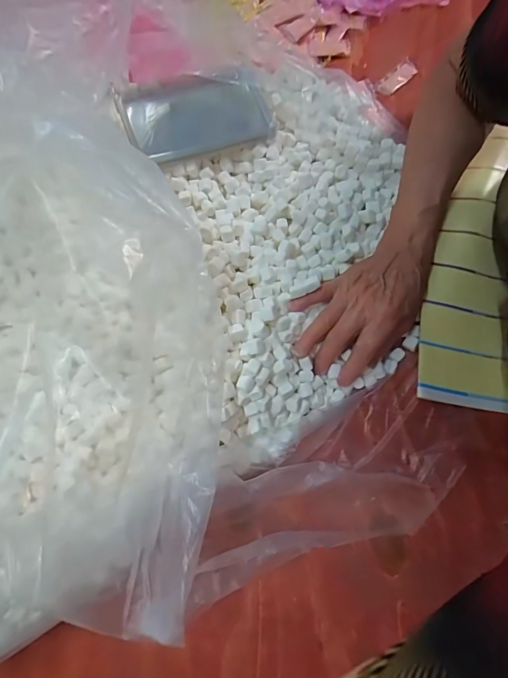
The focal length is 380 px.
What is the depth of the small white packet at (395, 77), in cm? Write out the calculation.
Edges: (376, 92), (413, 63)
Real size ≈ 5.5 cm
Apparent size = √((413 − 376)² + (92 − 63)²) = 47 px
Depth = focal length × real size / apparent size = 380 × 5.5 / 47 = 44.5 cm
